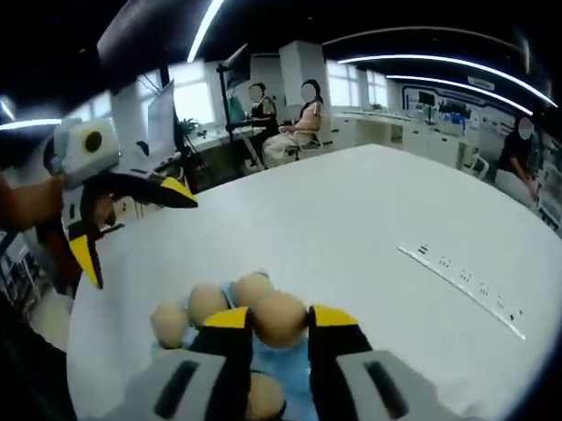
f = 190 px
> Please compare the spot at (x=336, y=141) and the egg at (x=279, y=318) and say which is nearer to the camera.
egg at (x=279, y=318)
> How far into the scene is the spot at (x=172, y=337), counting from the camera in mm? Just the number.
121
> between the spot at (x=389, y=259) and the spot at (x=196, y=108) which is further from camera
spot at (x=196, y=108)
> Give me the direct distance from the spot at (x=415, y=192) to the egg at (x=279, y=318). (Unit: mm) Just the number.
429
